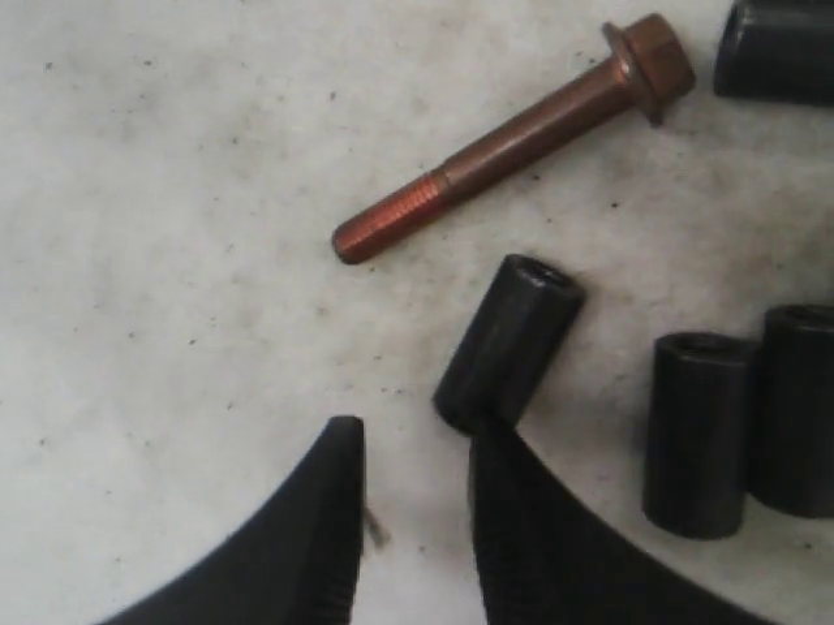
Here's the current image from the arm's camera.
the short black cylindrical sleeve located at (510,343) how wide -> Approx. 1.6 cm
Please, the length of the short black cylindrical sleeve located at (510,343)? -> Approx. 3.7 cm
